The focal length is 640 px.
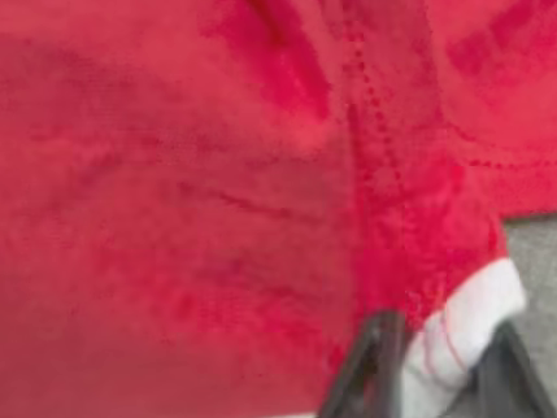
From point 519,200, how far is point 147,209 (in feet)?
0.191

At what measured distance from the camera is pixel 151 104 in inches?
3.75

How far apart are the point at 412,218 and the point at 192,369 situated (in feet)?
0.129

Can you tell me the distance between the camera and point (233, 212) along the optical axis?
3.76 inches

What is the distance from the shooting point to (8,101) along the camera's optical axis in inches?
3.85

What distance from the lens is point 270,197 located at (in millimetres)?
95

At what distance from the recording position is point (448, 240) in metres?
0.097

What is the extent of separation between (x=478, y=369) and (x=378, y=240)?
0.086ft

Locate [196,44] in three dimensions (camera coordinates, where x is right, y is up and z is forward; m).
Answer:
(-0.011, 0.022, 0.098)

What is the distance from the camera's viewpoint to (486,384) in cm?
7.7

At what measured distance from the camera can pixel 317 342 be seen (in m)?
0.094

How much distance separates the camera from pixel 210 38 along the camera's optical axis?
0.098 metres

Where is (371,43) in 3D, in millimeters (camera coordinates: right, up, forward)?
(14, 25, 101)

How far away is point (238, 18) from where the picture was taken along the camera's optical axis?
0.101 metres

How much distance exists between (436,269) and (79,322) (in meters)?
0.051

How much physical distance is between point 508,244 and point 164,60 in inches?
2.27

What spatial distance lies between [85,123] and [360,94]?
0.038 meters

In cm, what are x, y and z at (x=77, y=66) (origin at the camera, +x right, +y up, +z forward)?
(-2.6, 1.9, 9.7)
